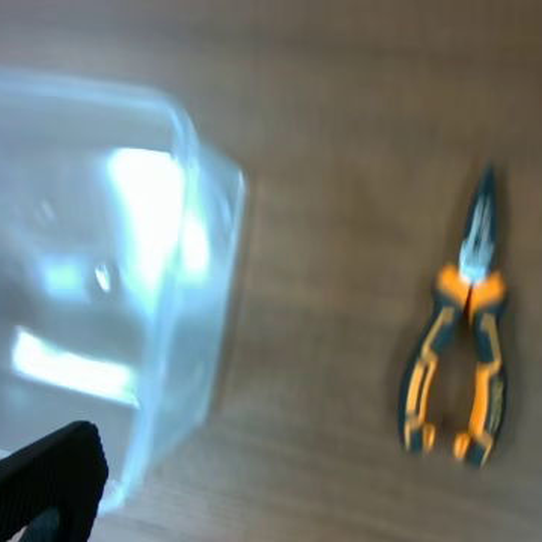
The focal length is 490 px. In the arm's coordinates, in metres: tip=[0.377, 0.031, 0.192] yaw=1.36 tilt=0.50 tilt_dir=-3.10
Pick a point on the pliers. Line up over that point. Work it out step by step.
Pliers: at (471, 286)
Spot straight below the gripper: (389, 343)
Error right in the picture ~ 0.049 m
Error up in the picture ~ 0.035 m
Picture right, in the arm's axes = (cos(yaw), sin(yaw)) = (cos(1.36), sin(1.36)) = (0.209, 0.978)
Picture up, in the arm's axes = (-sin(yaw), cos(yaw)) = (-0.978, 0.209)
Move = error right * picture right + error up * picture up = 0.049 * (0.209, 0.978) + 0.035 * (-0.978, 0.209) = (-0.024, 0.055) m
Goal = tip + move = (0.377, 0.031) + (-0.024, 0.055) = (0.353, 0.086) m
Distance to move = sqrt((-0.024)**2 + 0.055**2) = 0.060 m
Lined up before moving (within 0.02 m)? 0.060 >= 0.02, so no
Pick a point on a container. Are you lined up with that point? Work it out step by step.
Container: at (53, 197)
Spot straight below the gripper: (389, 343)
Error right in the picture ~ -0.237 m
Error up in the picture ~ 0.096 m
Picture right, in the arm's axes = (cos(yaw), sin(yaw)) = (cos(1.36), sin(1.36)) = (0.209, 0.978)
Picture up, in the arm's axes = (-sin(yaw), cos(yaw)) = (-0.978, 0.209)
Move = error right * picture right + error up * picture up = -0.237 * (0.209, 0.978) + 0.096 * (-0.978, 0.209) = (-0.143, -0.212) m
Goal = tip + move = (0.377, 0.031) + (-0.143, -0.212) = (0.234, -0.181) m
Distance to move = sqrt((-0.143)**2 + (-0.212)**2) = 0.256 m
Lined up (within 0.02 m)? 0.256 >= 0.02, so no
